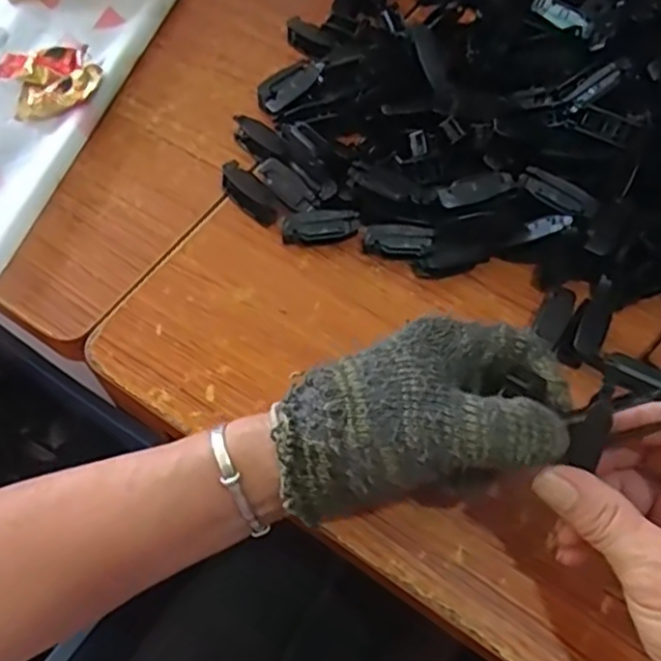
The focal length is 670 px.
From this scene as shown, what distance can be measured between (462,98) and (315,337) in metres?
0.184

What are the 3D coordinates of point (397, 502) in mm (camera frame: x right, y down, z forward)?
(35, 91, 348)

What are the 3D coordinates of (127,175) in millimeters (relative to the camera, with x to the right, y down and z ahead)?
(-139, -106, 457)

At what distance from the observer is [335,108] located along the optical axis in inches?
18.12

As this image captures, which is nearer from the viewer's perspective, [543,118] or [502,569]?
[502,569]

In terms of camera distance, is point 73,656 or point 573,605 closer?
point 573,605

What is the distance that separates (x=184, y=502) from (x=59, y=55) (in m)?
0.362

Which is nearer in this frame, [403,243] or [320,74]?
[403,243]

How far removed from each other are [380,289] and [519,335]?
0.125 meters

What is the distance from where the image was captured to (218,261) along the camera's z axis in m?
0.424

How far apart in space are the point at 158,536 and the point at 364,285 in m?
0.197

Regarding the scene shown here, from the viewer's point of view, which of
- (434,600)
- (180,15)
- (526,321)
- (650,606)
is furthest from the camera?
(180,15)

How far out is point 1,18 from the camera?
52.5cm

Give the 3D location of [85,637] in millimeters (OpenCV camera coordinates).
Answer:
(-217, 271, 585)

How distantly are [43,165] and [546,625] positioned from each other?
413mm

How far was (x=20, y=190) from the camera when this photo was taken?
1.436 ft

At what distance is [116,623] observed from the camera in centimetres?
59.1

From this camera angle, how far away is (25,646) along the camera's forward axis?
0.310 meters

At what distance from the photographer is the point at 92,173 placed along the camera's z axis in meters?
0.456

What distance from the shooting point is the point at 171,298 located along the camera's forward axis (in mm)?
410

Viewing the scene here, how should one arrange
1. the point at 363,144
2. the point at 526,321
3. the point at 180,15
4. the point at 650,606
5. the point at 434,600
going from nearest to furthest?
1. the point at 650,606
2. the point at 434,600
3. the point at 526,321
4. the point at 363,144
5. the point at 180,15

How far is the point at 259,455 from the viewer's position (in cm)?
29.6

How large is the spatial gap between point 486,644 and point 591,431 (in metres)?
0.120
